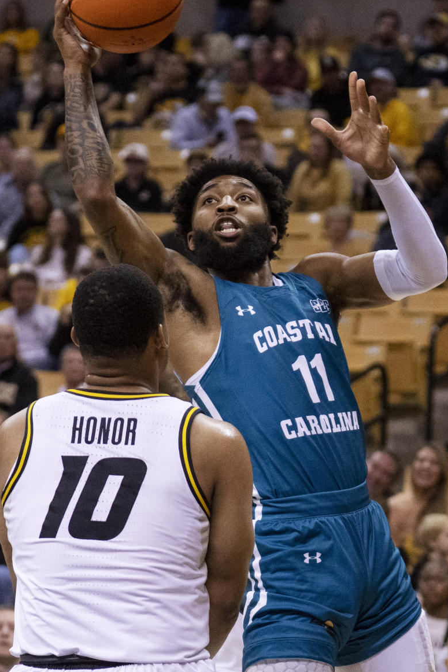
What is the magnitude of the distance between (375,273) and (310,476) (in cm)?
93

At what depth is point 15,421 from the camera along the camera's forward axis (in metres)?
5.34

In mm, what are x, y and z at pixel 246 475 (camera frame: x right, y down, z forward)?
(50, 309, 5149)

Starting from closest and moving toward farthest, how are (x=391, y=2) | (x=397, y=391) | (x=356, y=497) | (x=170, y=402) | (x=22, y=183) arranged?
(x=170, y=402)
(x=356, y=497)
(x=397, y=391)
(x=22, y=183)
(x=391, y=2)

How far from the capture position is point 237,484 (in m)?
5.10

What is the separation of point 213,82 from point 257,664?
1821cm

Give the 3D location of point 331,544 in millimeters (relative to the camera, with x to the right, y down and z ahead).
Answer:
(297, 575, 6380)

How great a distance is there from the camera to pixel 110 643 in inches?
191

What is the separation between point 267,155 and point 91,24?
42.9 feet

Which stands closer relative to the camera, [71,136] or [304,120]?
[71,136]

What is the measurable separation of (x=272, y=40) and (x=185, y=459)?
69.6 ft

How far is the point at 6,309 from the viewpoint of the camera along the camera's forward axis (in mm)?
18122

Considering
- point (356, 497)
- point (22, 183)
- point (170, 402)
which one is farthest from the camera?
point (22, 183)

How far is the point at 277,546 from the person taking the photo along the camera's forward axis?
6411 mm

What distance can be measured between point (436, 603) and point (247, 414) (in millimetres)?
5712

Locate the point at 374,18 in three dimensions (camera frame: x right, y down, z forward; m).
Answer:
(1.85, -3.91, 28.43)

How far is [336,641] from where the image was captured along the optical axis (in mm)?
6350

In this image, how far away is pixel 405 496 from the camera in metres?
14.0

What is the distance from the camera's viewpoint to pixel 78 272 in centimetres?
1836

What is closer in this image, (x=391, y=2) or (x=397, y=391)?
(x=397, y=391)

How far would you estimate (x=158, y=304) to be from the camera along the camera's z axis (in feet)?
17.6

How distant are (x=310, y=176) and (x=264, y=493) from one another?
13.7m

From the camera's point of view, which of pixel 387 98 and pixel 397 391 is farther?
pixel 387 98
